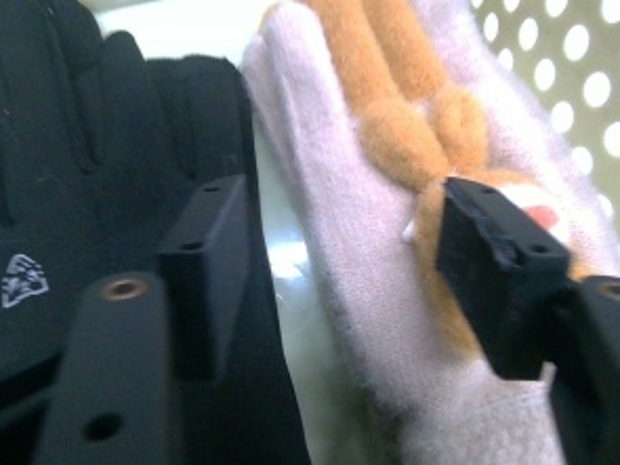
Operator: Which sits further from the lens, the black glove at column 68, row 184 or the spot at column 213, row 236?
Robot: The black glove at column 68, row 184.
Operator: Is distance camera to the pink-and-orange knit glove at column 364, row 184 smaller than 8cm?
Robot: No.
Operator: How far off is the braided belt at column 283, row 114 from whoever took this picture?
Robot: I'd need a view that shows the braided belt, and this one doesn't.
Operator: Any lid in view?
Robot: No.
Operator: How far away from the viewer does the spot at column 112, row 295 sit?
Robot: Approximately 7.3cm.
